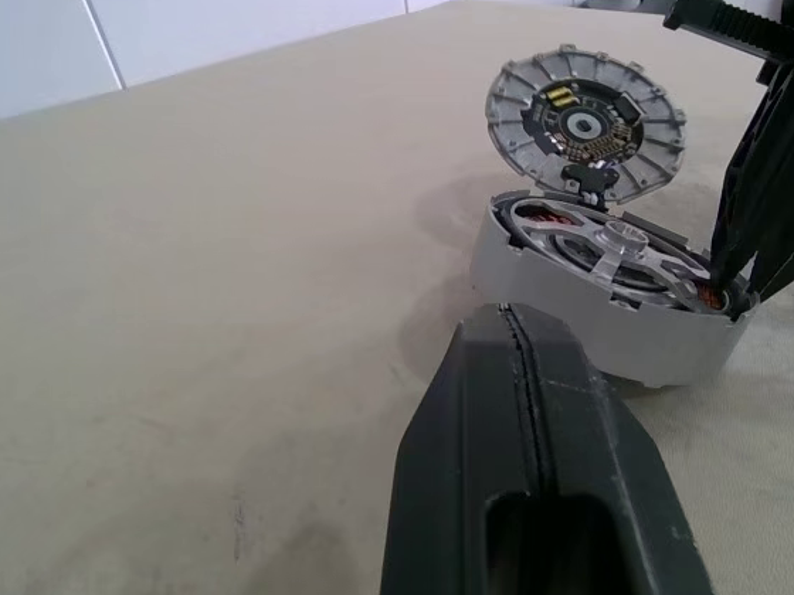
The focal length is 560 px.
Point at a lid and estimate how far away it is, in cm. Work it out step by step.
Location: (580, 123)
Edge pixels: (488, 94), (681, 155)
Size in the image = √((681 − 488)² + (155 − 94)²) = 202 px
Real size ≈ 7.8 cm
Depth = focal length × real size ÷ size in the image = 560 × 7.8 ÷ 202 = 21.6 cm
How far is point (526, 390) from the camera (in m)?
0.067
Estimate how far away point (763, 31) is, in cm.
17.0
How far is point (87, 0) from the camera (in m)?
0.519
